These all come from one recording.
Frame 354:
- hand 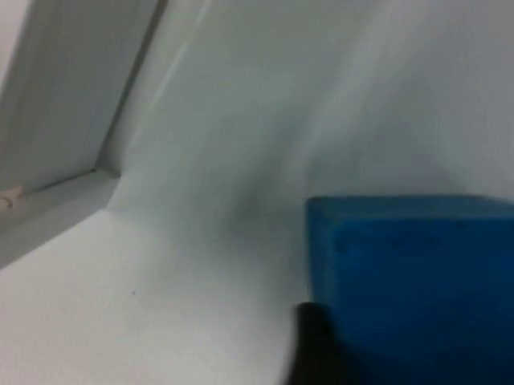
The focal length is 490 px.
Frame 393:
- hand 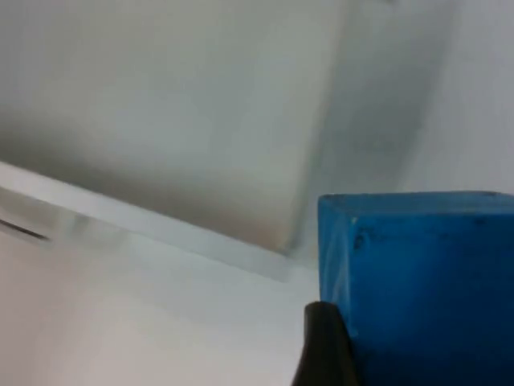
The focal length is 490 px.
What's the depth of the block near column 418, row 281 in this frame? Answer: 9.6 cm
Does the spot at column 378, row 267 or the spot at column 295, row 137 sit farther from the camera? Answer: The spot at column 295, row 137
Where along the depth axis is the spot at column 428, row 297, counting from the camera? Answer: 9.6 cm
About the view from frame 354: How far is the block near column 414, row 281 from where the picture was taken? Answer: 9.8 cm
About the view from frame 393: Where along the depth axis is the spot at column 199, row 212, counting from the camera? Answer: 29.4 cm
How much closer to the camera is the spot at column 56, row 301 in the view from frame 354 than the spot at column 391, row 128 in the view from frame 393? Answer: 13.8 cm
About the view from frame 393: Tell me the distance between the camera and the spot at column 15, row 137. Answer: 31.1 cm
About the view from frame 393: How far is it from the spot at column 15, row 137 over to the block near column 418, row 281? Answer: 28.8 cm
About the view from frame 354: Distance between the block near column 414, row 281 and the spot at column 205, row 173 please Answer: 7.2 cm
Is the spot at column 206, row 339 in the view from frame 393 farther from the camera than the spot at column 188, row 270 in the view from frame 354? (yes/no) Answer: Yes
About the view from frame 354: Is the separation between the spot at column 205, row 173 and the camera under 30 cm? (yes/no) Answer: Yes
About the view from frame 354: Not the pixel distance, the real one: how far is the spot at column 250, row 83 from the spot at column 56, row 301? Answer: 8.8 cm
